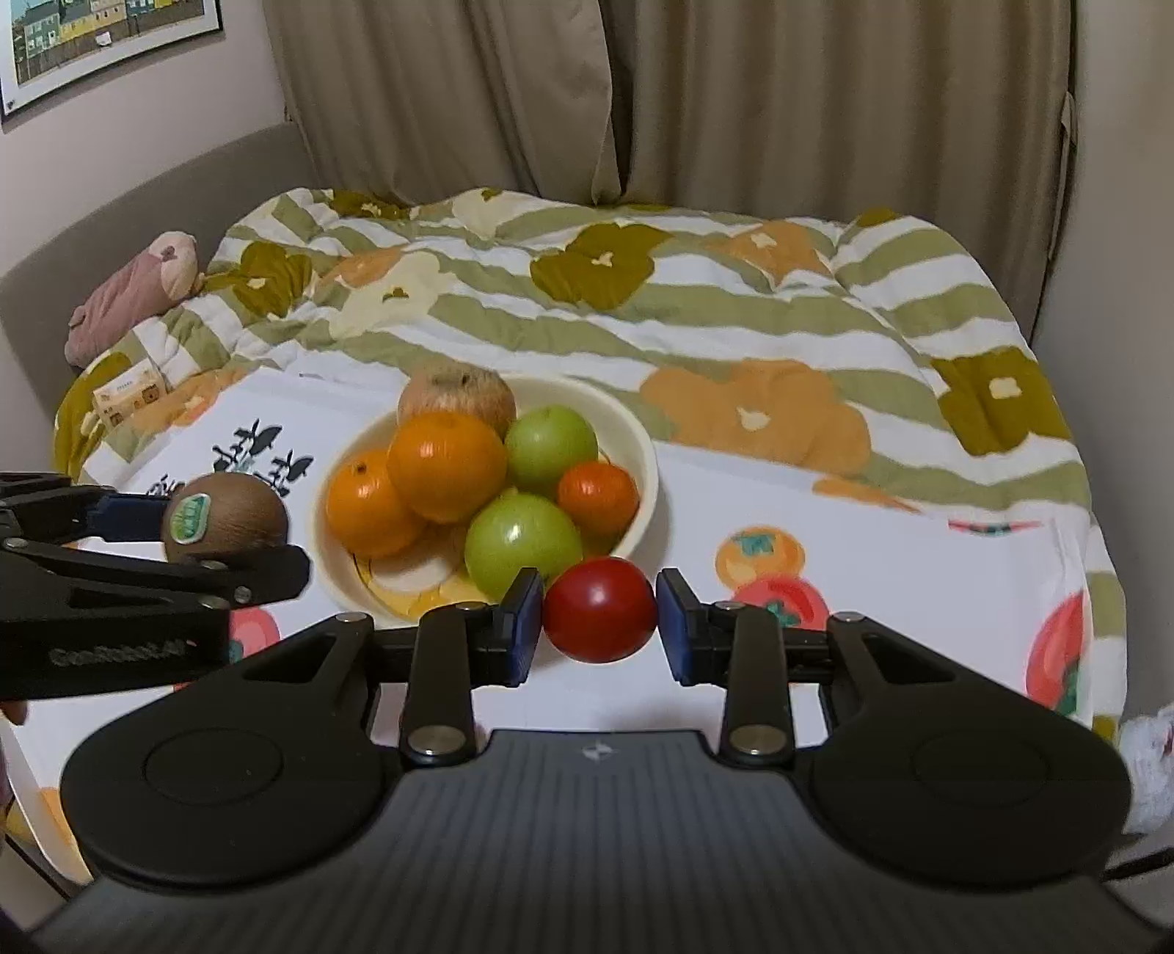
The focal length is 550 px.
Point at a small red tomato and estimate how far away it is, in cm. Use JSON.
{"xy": [601, 607], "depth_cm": 13.0}
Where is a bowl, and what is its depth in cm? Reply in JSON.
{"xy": [425, 577], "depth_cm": 27.8}
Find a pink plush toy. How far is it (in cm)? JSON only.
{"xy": [156, 279], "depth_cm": 85.2}
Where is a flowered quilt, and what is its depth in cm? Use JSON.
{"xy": [858, 352], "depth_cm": 65.0}
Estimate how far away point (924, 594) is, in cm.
24.4
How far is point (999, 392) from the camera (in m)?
0.58
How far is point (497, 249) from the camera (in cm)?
102.6
